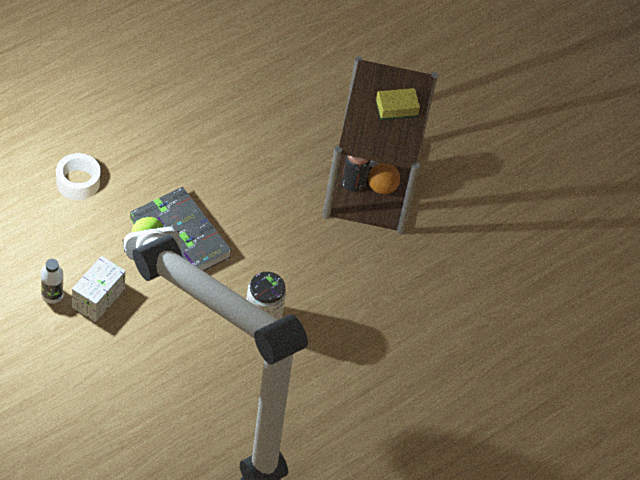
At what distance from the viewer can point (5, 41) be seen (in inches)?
208.84

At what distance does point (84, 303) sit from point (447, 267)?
87.6cm

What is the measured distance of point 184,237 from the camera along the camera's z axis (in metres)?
4.981

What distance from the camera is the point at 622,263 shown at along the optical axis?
200.99 inches

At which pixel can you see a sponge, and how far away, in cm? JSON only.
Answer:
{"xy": [397, 104], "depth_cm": 492.4}

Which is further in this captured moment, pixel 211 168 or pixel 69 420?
pixel 211 168

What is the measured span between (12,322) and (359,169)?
0.901m

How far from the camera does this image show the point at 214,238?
498.8 centimetres

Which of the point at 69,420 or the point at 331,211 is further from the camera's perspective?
the point at 331,211

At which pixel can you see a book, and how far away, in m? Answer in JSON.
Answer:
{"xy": [190, 226], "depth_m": 5.001}

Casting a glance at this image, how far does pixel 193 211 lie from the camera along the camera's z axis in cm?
502.6

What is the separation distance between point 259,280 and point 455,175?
0.669 m

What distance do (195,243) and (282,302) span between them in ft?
0.971

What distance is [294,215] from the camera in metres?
5.088

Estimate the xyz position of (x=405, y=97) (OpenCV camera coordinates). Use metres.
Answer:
(0.200, -0.334, 4.938)

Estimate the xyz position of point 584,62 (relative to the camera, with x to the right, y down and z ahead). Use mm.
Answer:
(685, -460, 5458)

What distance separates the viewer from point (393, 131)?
4.925 metres

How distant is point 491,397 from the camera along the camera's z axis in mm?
4851
